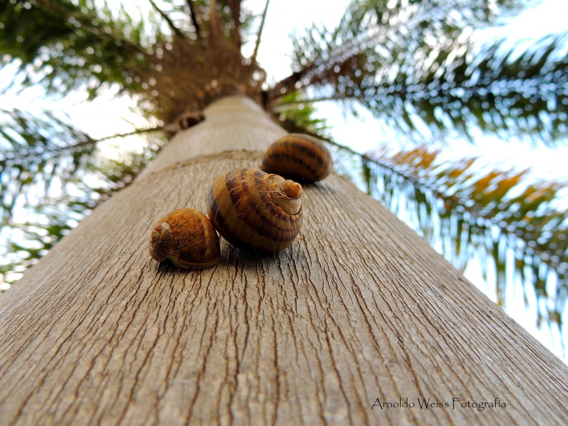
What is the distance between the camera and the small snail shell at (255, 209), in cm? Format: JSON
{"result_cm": 12.7}

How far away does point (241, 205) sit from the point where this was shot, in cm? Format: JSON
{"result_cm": 12.7}

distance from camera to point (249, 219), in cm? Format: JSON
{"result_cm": 12.6}

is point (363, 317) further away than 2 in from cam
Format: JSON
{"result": true}

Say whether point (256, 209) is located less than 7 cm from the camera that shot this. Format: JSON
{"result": false}

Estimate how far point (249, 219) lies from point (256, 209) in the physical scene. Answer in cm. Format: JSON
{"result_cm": 0.4}

